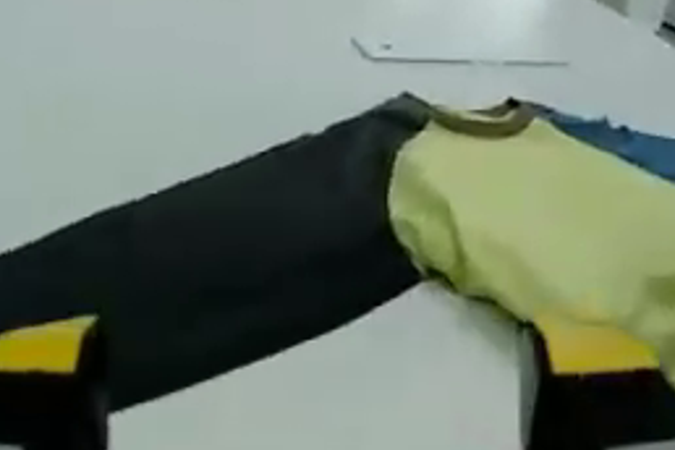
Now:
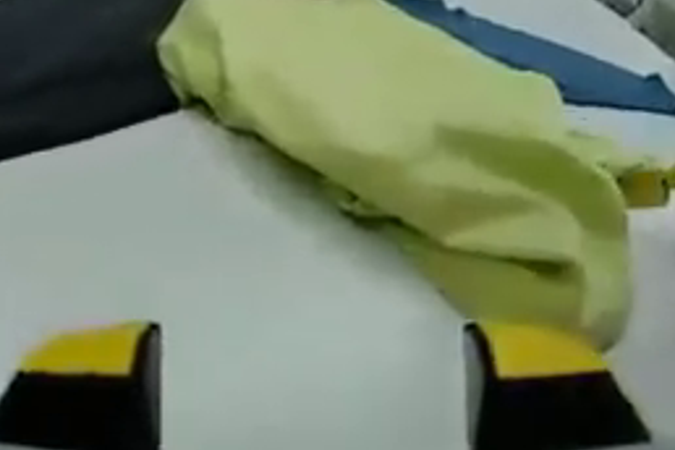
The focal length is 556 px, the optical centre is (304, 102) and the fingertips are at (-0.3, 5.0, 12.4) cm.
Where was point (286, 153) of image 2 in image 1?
[520, 318]
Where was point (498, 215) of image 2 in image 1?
out of view
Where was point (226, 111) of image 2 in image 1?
[465, 281]
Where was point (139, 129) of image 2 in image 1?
[387, 309]
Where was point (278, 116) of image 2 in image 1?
[513, 284]
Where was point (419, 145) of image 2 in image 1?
[634, 300]
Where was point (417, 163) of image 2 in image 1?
[635, 320]
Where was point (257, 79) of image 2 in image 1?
[486, 245]
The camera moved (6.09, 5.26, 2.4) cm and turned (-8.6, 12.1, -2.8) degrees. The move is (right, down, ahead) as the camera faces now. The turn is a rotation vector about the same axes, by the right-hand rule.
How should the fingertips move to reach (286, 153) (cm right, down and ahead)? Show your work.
Same point in image 1: (520, 318)
Lens distortion: too large to triangulate
Depth ≈ 27.1 cm
Right of the camera = (x − centre x) × depth ÷ focal length = (286 − 304) × 27.1 ÷ 556 = -0.9 cm
Down from the camera = (y − centre y) × depth ÷ focal length = (153 − 102) × 27.1 ÷ 556 = 2.5 cm
From the fingertips = (right, down, depth) − fingertips = (-0.9, 2.5, 27.1) − (-0.3, 5.0, 12.4) = (-0.6, -2.5, 14.7) cm
Between the fingers? no
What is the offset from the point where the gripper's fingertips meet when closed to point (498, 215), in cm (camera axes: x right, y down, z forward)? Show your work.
Same point in image 1: out of view, so can't triangulate
Depth ≈ 24.3 cm
Right of the camera ≈ 9.0 cm
Down from the camera ≈ 5.2 cm
From the fingertips = (right, down, depth) − fingertips = (9.0, 5.2, 24.3) − (-0.3, 5.0, 12.4) = (9.3, 0.2, 11.9) cm
Between the fingers? no
